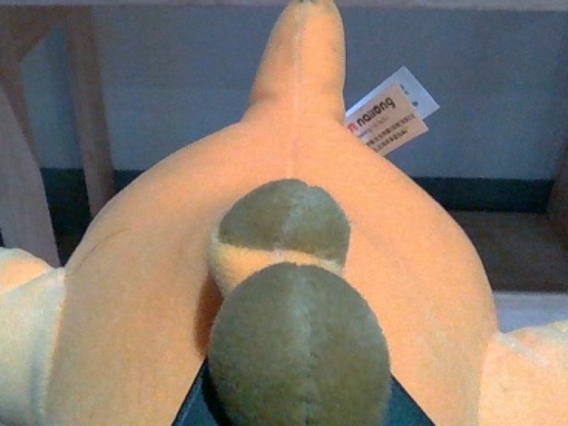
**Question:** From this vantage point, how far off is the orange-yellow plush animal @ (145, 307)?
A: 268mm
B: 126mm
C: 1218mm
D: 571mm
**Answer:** B

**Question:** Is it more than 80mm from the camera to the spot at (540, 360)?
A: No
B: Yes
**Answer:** B

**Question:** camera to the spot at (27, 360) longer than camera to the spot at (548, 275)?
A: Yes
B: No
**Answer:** B

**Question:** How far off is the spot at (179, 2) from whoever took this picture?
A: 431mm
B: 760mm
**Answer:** A

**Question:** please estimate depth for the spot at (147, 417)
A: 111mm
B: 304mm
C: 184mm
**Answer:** A

